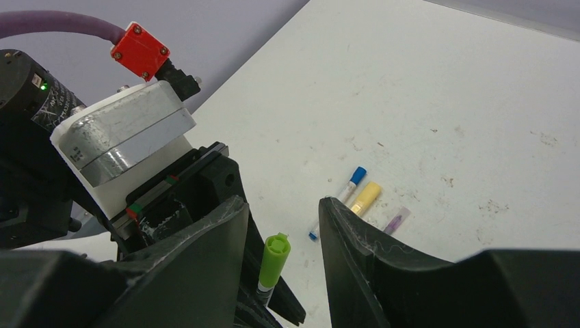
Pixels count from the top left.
**Which direction should the blue cap at x=359, y=173 be pushed, toward the camera or away from the camera, so it ends up the same distance from the lens as the green cap at x=276, y=247?
Options: toward the camera | away from the camera**
toward the camera

**If a photographer sorted just the blue cap at x=359, y=173 and the green cap at x=276, y=247 into near and far layers, would the blue cap at x=359, y=173 go in the foreground or the background?
Options: the background | the foreground**
the background

